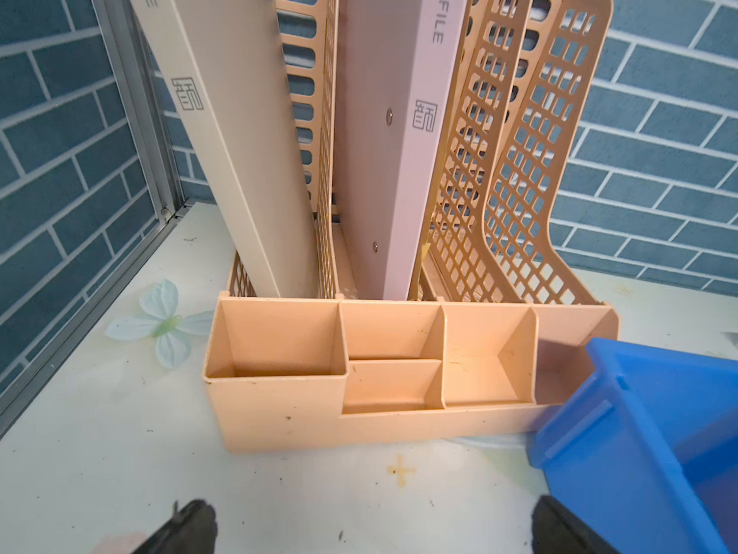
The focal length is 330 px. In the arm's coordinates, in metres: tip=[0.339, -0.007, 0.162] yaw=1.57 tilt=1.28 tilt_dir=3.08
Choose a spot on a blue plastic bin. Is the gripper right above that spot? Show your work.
Blue plastic bin: pixel (691, 453)
Going straight down, the gripper lands: below the image
Error right in the image ≈ 0.301 m
Error up in the image ≈ 0.094 m
Image right, in the arm's axes = (cos(yaw), sin(yaw)) = (cos(1.57), sin(1.57)) = (0.001, 1.000)
Image up, in the arm's axes = (-sin(yaw), cos(yaw)) = (-1.000, 0.001)
Move = error right × image right + error up × image up = 0.301 × (0.001, 1.000) + 0.094 × (-1.000, 0.001) = (-0.094, 0.301) m
Target = tip + move = (0.339, -0.007) + (-0.094, 0.301) = (0.245, 0.294) m
Distance to move = √((-0.094)² + 0.301²) = 0.315 m
Lined up (within 0.02 m)? 0.315 ≥ 0.02, so no
